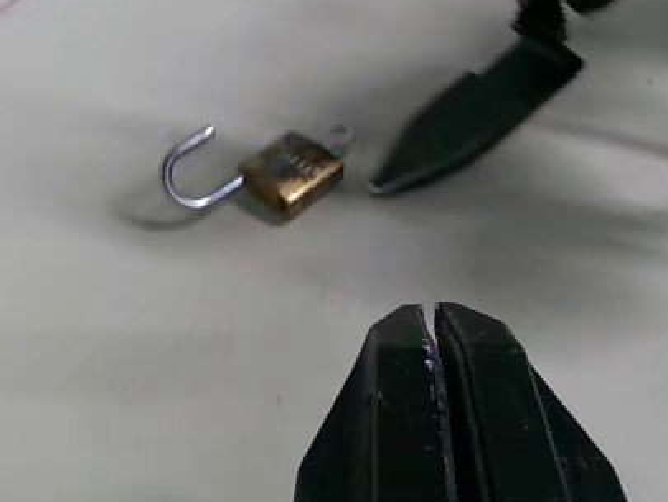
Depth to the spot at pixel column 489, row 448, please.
2.5 in or so.
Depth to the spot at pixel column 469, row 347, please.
3.0 in or so.
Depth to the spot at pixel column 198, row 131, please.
8.6 in or so.
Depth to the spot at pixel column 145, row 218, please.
7.7 in or so.
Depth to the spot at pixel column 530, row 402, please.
2.7 in or so.
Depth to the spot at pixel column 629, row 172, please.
7.8 in or so.
